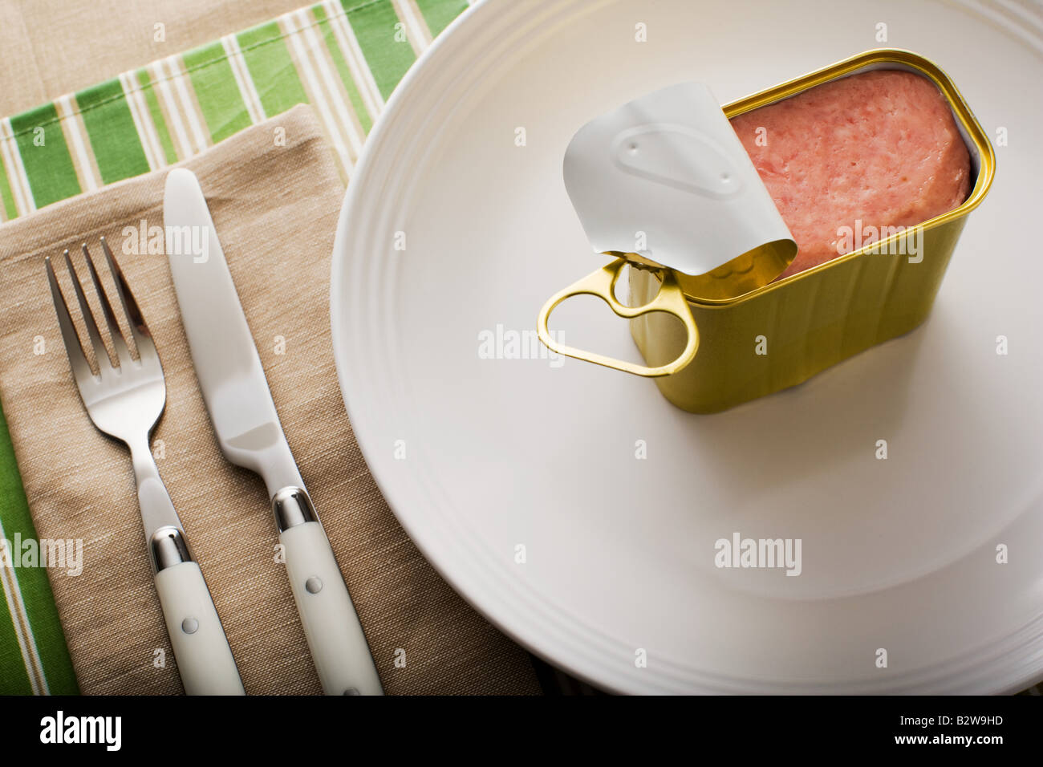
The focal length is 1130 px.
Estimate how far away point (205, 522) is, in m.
0.37
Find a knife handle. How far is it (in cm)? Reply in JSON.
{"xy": [324, 600], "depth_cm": 33.9}
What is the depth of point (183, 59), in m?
0.46
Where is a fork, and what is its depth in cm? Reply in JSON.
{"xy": [134, 425], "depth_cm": 37.7}
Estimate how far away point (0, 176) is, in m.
0.44
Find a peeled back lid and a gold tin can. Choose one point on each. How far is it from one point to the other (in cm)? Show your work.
Peeled back lid: at (678, 193), depth ≈ 29.8 cm
Gold tin can: at (799, 299), depth ≈ 31.8 cm
Gap in the image plane ≈ 4.5 cm
Depth gap = 31.8 - 29.8 = 2.0 cm
Total distance = √(gap in the image plane² + depth gap²) = √(4.5² + 2.0²) = 4.9 cm
